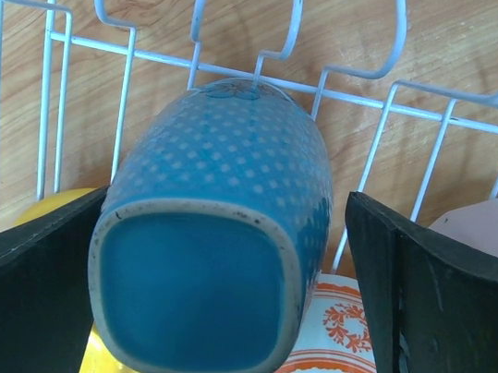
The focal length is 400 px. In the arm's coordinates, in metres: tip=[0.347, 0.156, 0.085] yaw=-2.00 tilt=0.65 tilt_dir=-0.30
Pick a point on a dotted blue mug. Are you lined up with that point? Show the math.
Dotted blue mug: pixel (209, 241)
Spot straight below the gripper: (231, 196)
Offset right in the picture ≈ 0.004 m
Offset up in the picture ≈ 0.012 m (as if seen from straight overhead; perspective puts the point's pixel below the landing spot)
Picture right, in the arm's axes = (cos(yaw), sin(yaw)) = (cos(-2.00), sin(-2.00)) = (-0.416, -0.909)
Picture up, in the arm's axes = (-sin(yaw), cos(yaw)) = (0.909, -0.416)
Move = offset right × picture right + offset up × picture up = 0.004 × (-0.416, -0.909) + 0.012 × (0.909, -0.416) = (0.009, -0.009) m
Goal = tip + move = (0.347, 0.156) + (0.009, -0.009) = (0.356, 0.147) m
Length of the move = √(0.009² + (-0.009)²) = 0.013 m
Lined up (within 0.02 m)? 0.013 < 0.02, so yes
